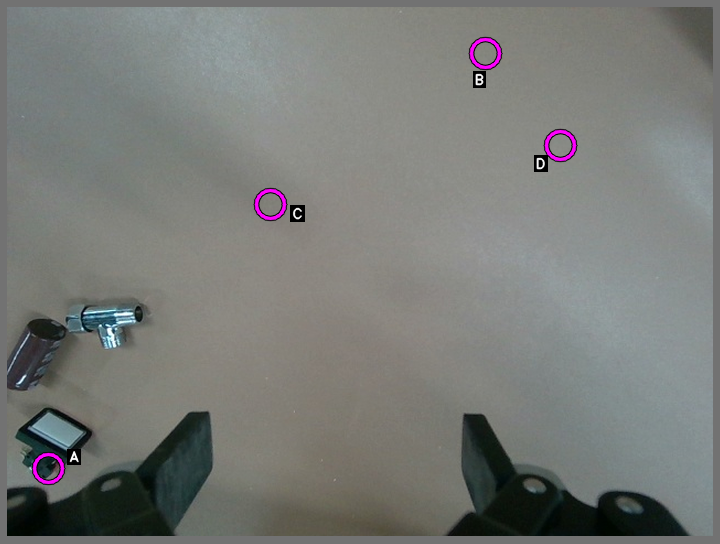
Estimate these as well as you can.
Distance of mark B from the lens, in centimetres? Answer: 33.6 centimetres
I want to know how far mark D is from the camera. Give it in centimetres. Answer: 35.2 centimetres
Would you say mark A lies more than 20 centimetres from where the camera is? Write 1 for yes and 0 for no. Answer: 1
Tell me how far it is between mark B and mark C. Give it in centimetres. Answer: 21.2 centimetres
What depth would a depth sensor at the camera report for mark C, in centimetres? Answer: 36.2 centimetres
